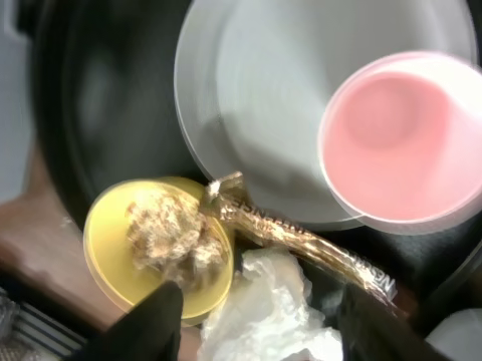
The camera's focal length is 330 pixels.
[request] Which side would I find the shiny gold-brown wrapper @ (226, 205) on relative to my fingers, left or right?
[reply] left
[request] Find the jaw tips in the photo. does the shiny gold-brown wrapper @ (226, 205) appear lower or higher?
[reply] higher
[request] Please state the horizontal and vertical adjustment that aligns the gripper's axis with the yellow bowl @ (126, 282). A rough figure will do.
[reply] left by 4 in and down by 5 in
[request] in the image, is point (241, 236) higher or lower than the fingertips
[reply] higher
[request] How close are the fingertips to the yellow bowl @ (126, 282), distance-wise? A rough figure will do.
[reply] 8 in
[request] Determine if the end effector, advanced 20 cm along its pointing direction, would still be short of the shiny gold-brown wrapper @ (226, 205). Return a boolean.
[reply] false
